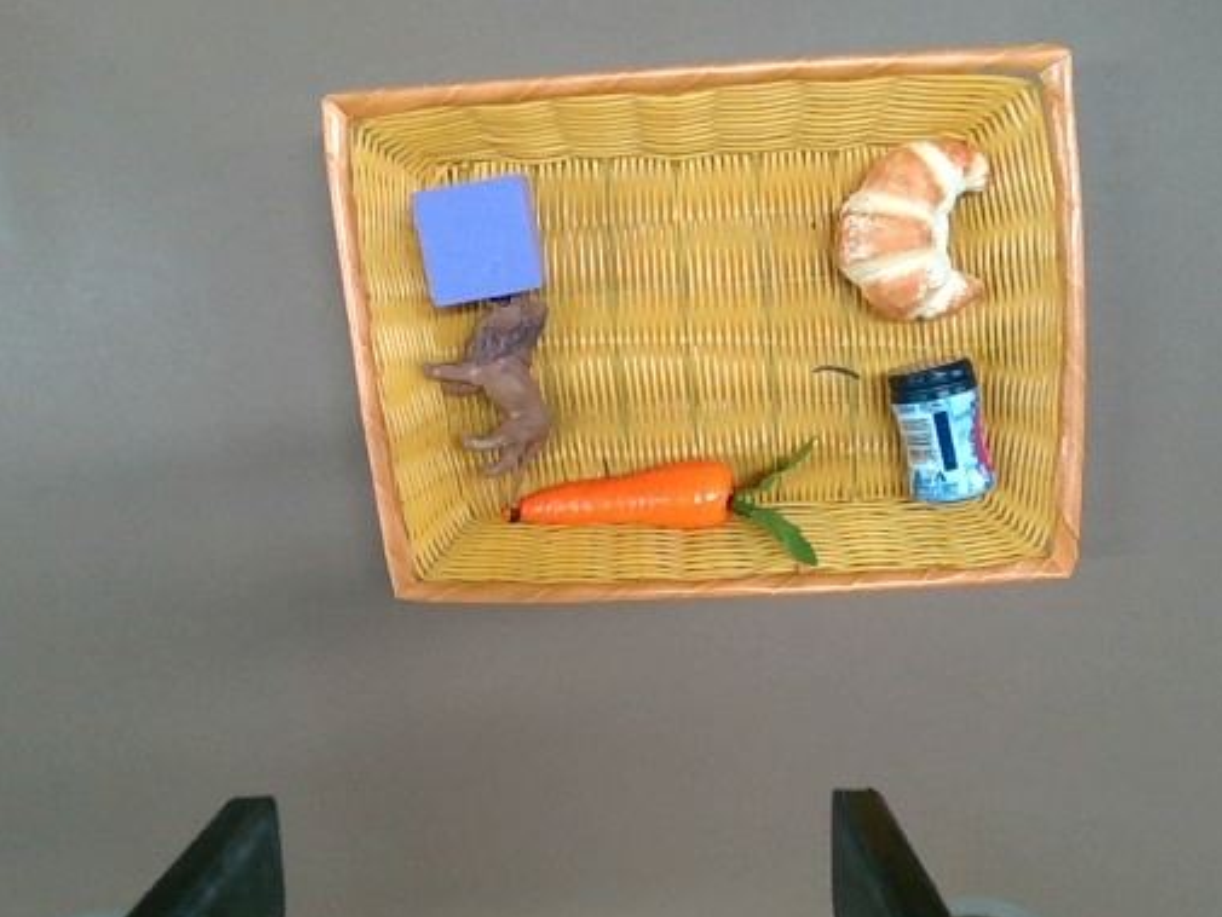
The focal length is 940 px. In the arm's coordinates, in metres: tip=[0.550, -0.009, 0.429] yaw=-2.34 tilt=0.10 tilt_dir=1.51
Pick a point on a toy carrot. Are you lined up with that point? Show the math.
Toy carrot: pixel (683, 497)
Where the gripper would land: (648, 438)
Gap right in the picture ~ 0.021 m
Gap up in the picture ~ -0.031 m
Picture right, in the arm's axes = (cos(yaw), sin(yaw)) = (cos(-2.34), sin(-2.34)) = (-0.696, -0.718)
Picture up, in the arm's axes = (-sin(yaw), cos(yaw)) = (0.718, -0.696)
Move = gap right * picture right + gap up * picture up = 0.021 * (-0.696, -0.718) + (-0.031) * (0.718, -0.696) = (-0.037, 0.006) m
New position = tip + move = (0.550, -0.009) + (-0.037, 0.006) = (0.513, -0.003) m
Length of the move = sqrt((-0.037)**2 + 0.006**2) = 0.037 m
Lined up (within 0.02 m)? 0.037 >= 0.02, so no
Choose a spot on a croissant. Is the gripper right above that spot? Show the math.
Croissant: pixel (894, 221)
Where the gripper would land: (648, 438)
Gap right in the picture ~ 0.136 m
Gap up in the picture ~ 0.125 m
Picture right, in the arm's axes = (cos(yaw), sin(yaw)) = (cos(-2.34), sin(-2.34)) = (-0.696, -0.718)
Picture up, in the arm's axes = (-sin(yaw), cos(yaw)) = (0.718, -0.696)
Move = gap right * picture right + gap up * picture up = 0.136 * (-0.696, -0.718) + 0.125 * (0.718, -0.696) = (-0.005, -0.185) m
New position = tip + move = (0.550, -0.009) + (-0.005, -0.185) = (0.545, -0.194) m
Length of the move = sqrt((-0.005)**2 + (-0.185)**2) = 0.185 m
Lined up (within 0.02 m)? 0.185 >= 0.02, so no
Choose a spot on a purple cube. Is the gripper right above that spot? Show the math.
Purple cube: pixel (480, 243)
Where the gripper would land: (648, 438)
Gap right in the picture ~ -0.087 m
Gap up in the picture ~ 0.117 m
Picture right, in the arm's axes = (cos(yaw), sin(yaw)) = (cos(-2.34), sin(-2.34)) = (-0.696, -0.718)
Picture up, in the arm's axes = (-sin(yaw), cos(yaw)) = (0.718, -0.696)
Move = gap right * picture right + gap up * picture up = -0.087 * (-0.696, -0.718) + 0.117 * (0.718, -0.696) = (0.145, -0.019) m
New position = tip + move = (0.550, -0.009) + (0.145, -0.019) = (0.695, -0.028) m
Length of the move = sqrt(0.145**2 + (-0.019)**2) = 0.146 m
Lined up (within 0.02 m)? 0.146 >= 0.02, so no
